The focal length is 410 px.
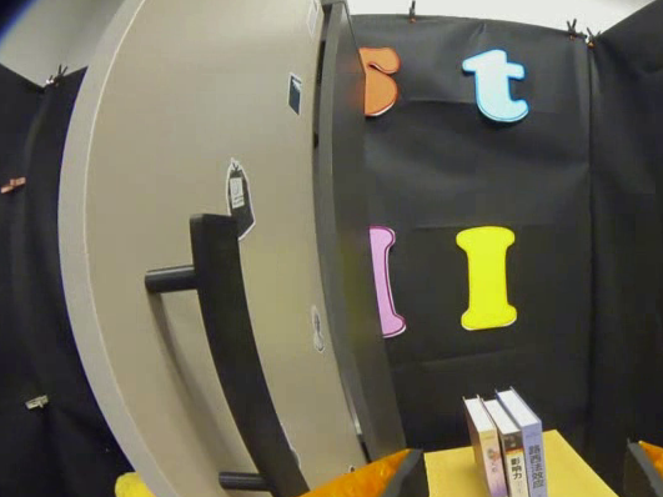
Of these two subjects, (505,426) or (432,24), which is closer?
(505,426)

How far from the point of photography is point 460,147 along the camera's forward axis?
0.493m

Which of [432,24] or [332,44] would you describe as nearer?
[332,44]

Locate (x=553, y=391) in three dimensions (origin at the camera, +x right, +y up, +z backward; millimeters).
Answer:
(301, -237, -471)

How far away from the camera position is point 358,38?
513mm

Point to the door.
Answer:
(204, 125)

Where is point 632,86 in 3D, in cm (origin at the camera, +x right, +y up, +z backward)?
(35.3, 25.4, -36.8)

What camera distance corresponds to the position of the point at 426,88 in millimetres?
500

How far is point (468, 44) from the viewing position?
0.502 metres

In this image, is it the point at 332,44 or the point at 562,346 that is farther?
the point at 562,346

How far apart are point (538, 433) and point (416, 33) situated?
58.4 centimetres

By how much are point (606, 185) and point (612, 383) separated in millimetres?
319

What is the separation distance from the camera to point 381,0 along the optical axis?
21.38 inches

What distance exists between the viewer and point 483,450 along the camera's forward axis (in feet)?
0.800

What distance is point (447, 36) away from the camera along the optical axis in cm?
50.6

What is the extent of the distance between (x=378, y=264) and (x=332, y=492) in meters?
0.405

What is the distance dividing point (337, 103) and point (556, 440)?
0.425m

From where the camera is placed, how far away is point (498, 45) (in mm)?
499
